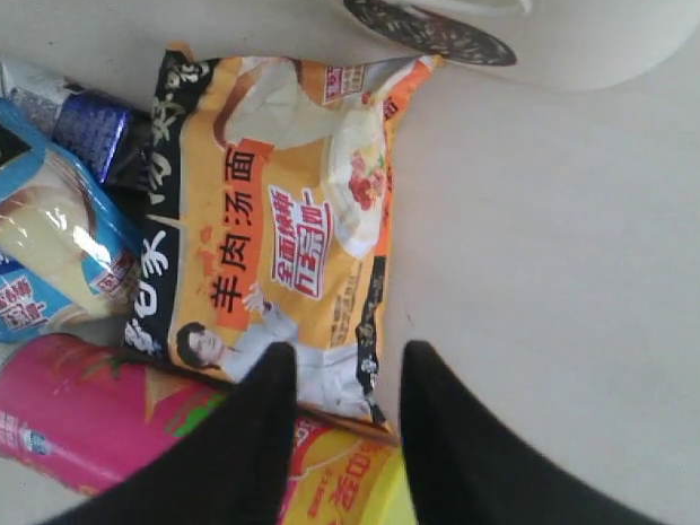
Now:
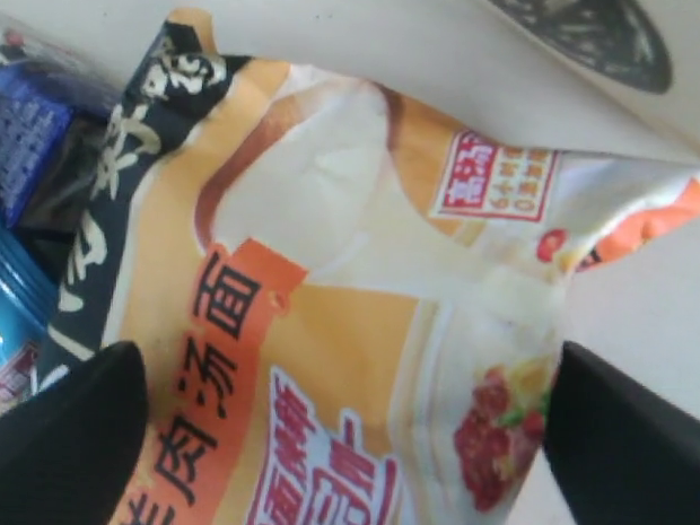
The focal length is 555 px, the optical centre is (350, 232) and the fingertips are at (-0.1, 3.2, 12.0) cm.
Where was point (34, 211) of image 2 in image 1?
[111, 173]
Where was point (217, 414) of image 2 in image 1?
[247, 225]
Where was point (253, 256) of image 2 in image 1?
[247, 144]
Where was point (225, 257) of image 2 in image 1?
[234, 148]
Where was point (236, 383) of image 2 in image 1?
[253, 203]
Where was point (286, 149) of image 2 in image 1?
[250, 98]
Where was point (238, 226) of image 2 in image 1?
[236, 135]
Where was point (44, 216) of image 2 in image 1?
[115, 177]
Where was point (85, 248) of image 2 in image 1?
[159, 170]
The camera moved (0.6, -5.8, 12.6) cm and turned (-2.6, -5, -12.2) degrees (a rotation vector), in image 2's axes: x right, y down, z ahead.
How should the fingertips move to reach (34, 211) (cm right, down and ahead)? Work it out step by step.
In image 1: (111, 173)
Lens distortion: small
With the camera's turn undone = (111, 173) rotated by (2.6, 5, 12.2) degrees = (184, 107)
Disparity in x = 184 - 34 = 150 px
Pixels from centre = 184 - 350 = -166 px
Depth = (focal length * move right - pixels from centre * move ahead) / disparity = (555 * 0.6 - (-166) * 12.6) / 150 = (333 - (-2091.6)) / 150 = 2424.6 / 150 = 16.2 cm
Right of the camera = (x - centre x) * depth / focal length = (34 - 350) * 16.2 / 555 = -9.2 cm
Down from the camera = (y - centre y) * depth / focal length = (211 - 232) * 16.2 / 555 = -0.6 cm
Offset = (right, down, depth) - fingertips = (-9.2, -0.6, 16.2) - (-0.1, 3.2, 12.0) = (-9.1, -3.8, 4.2) cm
Would the fingertips close on that exact spot? no
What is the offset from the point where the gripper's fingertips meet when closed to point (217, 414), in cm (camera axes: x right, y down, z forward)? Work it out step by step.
In image 1: (247, 225)
Lens distortion: small
With the camera's turn undone = (247, 225) rotated by (2.6, 5, 12.2) degrees = (302, 184)
Disparity in y = 184 - 414 = -230 px
Pixels from centre = 184 - 232 = -48 px
Depth = (focal length * move down - pixels from centre * move ahead) / disparity = (555 * (-5.8) - (-48) * 12.6) / (-230) = (-3219 - (-604.8)) / (-230) = -2614.2 / (-230) = 11.4 cm
Right of the camera = (x - centre x) * depth / focal length = (217 - 350) * 11.4 / 555 = -2.7 cm
Down from the camera = (y - centre y) * depth / focal length = (414 - 232) * 11.4 / 555 = 3.7 cm
Offset = (right, down, depth) - fingertips = (-2.7, 3.7, 11.4) - (-0.1, 3.2, 12.0) = (-2.6, 0.5, -0.6) cm
Would the fingertips close on that exact spot? maybe
